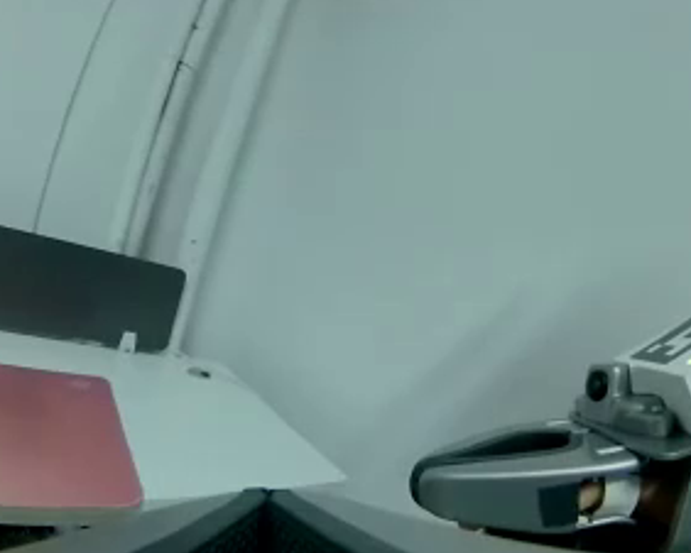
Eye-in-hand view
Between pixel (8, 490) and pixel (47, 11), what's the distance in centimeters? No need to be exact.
110 cm

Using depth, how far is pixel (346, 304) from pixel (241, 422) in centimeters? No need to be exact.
36 cm

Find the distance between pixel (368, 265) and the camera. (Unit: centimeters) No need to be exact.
87 cm

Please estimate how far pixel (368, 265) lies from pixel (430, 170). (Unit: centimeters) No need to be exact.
25 cm

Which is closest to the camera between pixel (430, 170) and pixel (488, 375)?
Pixel (488, 375)

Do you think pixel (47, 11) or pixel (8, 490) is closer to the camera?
Pixel (8, 490)

